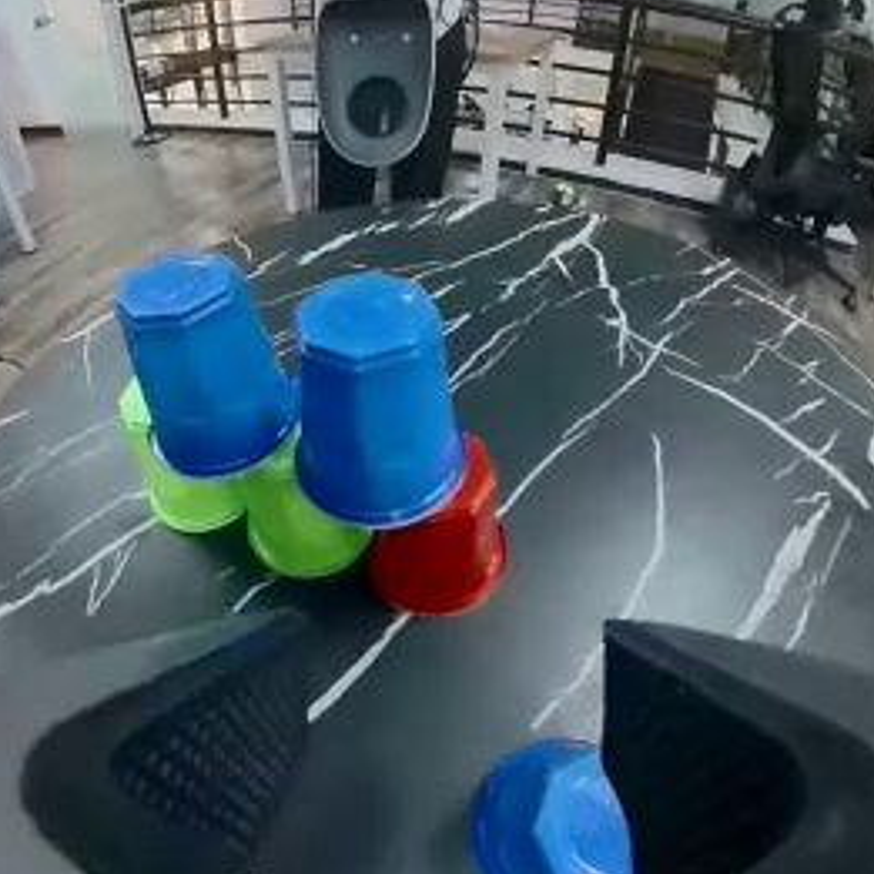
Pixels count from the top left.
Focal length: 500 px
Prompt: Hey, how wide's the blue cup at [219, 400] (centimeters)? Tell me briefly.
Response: The blue cup at [219, 400] has a width of 5.0cm.

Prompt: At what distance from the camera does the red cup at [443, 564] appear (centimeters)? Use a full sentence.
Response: The range from the camera to the red cup at [443, 564] is 21.6cm.

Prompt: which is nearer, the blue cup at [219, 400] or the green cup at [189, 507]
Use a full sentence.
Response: Of the green cup at [189, 507] and the blue cup at [219, 400], the one nearer the lens is the blue cup.

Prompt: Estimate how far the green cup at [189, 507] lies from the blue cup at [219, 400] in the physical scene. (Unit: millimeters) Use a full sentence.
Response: A straight line from the blue cup at [219, 400] to the green cup at [189, 507] would be 109mm long.

